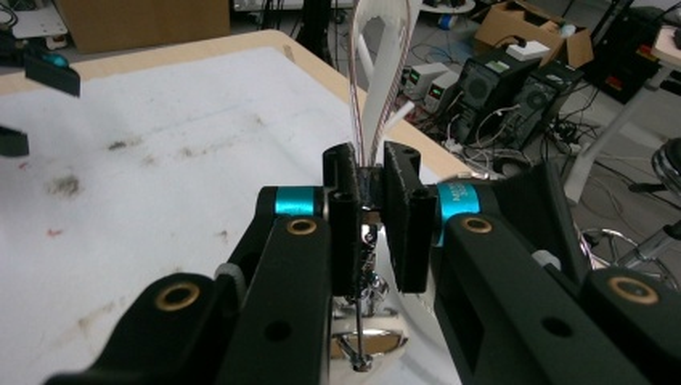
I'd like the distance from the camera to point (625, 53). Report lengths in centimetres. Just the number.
207.6
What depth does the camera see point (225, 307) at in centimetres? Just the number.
6.2
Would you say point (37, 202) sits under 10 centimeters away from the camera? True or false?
false
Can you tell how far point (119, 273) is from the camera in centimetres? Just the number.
27.8
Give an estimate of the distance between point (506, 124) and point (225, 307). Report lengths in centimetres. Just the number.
171.5
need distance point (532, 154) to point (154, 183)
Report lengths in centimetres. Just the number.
169.1
